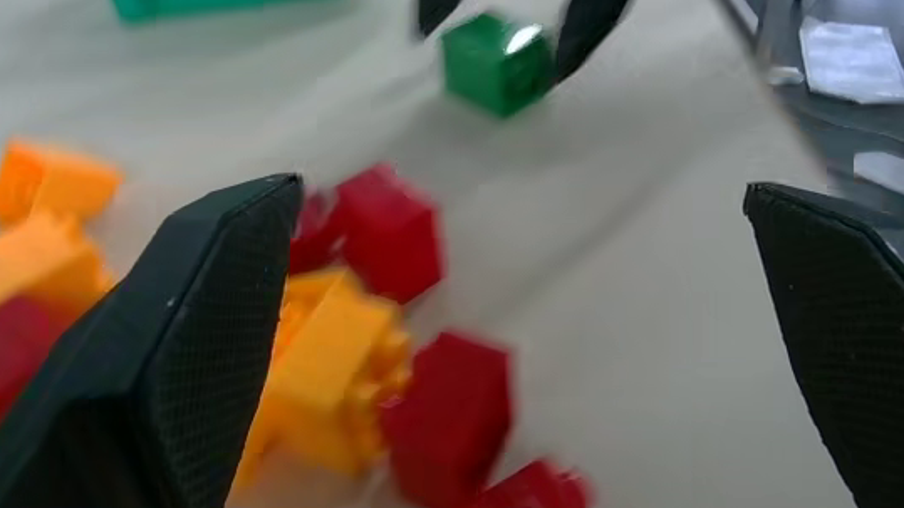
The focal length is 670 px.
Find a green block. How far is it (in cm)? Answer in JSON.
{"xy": [498, 61], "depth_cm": 28.7}
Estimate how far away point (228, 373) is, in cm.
7.2
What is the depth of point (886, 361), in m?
0.07
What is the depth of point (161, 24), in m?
0.42
